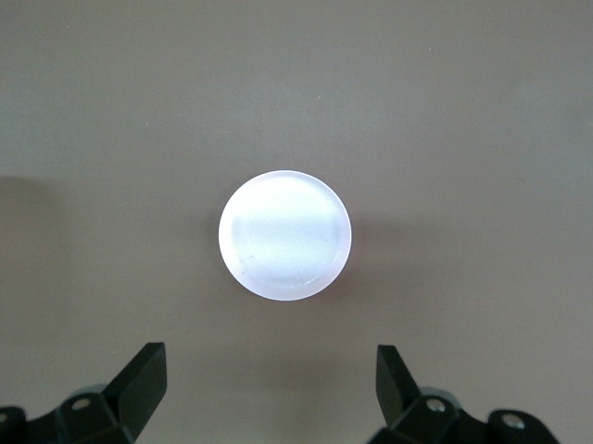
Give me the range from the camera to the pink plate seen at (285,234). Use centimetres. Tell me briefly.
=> 51.8 centimetres or so.
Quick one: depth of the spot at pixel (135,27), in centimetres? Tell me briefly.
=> Roughly 47.9 centimetres.
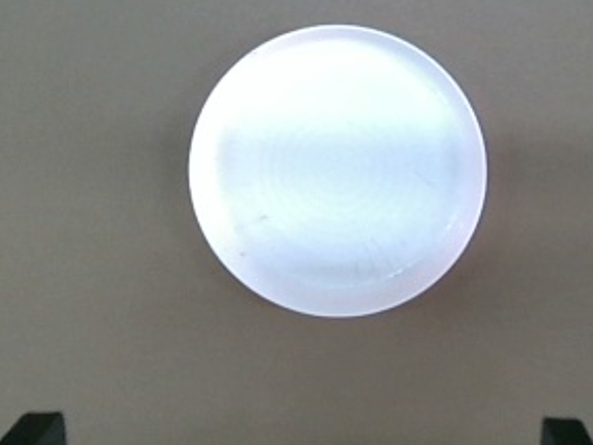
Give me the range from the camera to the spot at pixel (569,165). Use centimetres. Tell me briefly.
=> 50.5 centimetres or so.
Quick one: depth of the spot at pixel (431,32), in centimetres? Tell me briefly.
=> Roughly 49.3 centimetres.
